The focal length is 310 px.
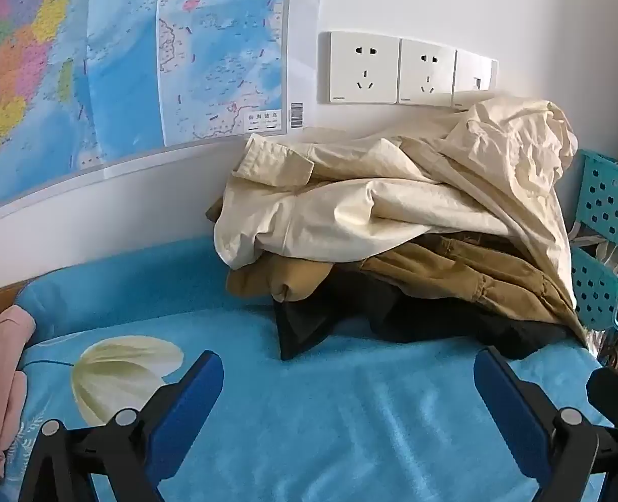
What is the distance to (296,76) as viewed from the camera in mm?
257

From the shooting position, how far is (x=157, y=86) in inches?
8.93

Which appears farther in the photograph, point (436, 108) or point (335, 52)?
point (436, 108)

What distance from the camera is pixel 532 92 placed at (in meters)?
0.34

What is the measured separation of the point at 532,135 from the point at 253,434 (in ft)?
1.38

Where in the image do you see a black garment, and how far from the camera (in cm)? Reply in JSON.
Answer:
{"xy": [386, 315], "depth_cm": 25.9}

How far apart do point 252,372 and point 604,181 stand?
68.8 cm

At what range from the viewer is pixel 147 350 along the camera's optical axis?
27.1cm

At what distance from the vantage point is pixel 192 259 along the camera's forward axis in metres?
0.33

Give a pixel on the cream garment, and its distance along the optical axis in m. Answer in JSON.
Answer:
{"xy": [397, 184], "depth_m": 0.232}

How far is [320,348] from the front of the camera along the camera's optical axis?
27.6 centimetres

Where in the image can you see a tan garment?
[457,270]

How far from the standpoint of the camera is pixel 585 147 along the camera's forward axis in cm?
43.0

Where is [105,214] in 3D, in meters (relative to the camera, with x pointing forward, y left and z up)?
(0.272, 0.215, 0.039)

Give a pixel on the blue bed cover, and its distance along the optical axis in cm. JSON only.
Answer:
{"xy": [346, 447], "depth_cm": 19.5}

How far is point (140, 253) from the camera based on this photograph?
31.5 cm

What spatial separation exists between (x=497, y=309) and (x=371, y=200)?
0.452 feet

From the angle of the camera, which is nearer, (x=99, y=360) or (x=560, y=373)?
(x=560, y=373)

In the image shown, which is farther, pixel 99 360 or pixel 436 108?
pixel 436 108

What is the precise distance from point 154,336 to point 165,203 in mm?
135

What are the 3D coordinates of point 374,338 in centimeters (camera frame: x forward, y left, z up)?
(27.9, -6.1, -8.3)
